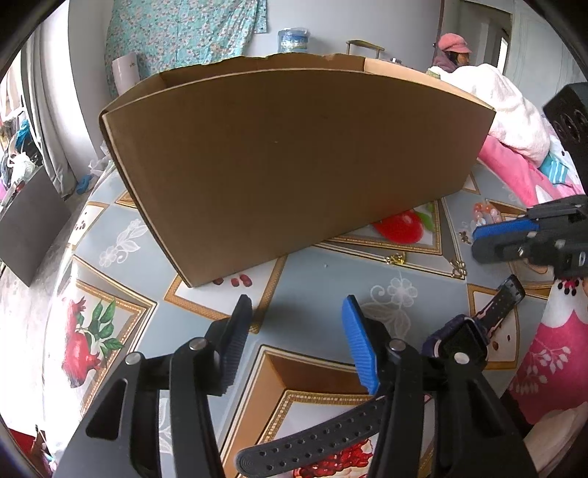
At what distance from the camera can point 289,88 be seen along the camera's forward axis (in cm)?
6.7

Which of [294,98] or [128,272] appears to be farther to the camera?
[128,272]

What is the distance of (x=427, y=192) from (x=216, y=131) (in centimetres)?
17.8

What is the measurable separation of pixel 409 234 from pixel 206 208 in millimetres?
149

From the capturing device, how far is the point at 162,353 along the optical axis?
0.349 feet

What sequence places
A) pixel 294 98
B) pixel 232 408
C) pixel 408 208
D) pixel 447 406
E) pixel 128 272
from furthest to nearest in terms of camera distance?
pixel 408 208 → pixel 128 272 → pixel 232 408 → pixel 294 98 → pixel 447 406

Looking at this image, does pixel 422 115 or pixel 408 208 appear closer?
pixel 422 115

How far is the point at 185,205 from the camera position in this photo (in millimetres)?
88

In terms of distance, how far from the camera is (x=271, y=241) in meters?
0.132

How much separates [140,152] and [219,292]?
9.5 centimetres

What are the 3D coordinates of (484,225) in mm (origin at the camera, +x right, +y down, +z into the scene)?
(142, -17, 124)

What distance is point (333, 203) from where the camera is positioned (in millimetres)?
129

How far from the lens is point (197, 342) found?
71 millimetres

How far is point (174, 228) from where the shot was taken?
94 mm

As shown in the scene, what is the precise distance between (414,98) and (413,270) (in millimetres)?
113

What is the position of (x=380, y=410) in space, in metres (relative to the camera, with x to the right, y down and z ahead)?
(0.044, 0.082, 0.087)

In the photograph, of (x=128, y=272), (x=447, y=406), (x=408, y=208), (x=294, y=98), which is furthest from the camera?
(x=408, y=208)

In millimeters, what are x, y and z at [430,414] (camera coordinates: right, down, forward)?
(77, 94, 84)

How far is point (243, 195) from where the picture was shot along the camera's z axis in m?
0.097

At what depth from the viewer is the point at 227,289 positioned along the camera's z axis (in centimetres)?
13.5

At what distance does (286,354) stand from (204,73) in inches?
11.26

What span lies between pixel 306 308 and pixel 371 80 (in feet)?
0.403

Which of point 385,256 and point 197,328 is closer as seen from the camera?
point 197,328
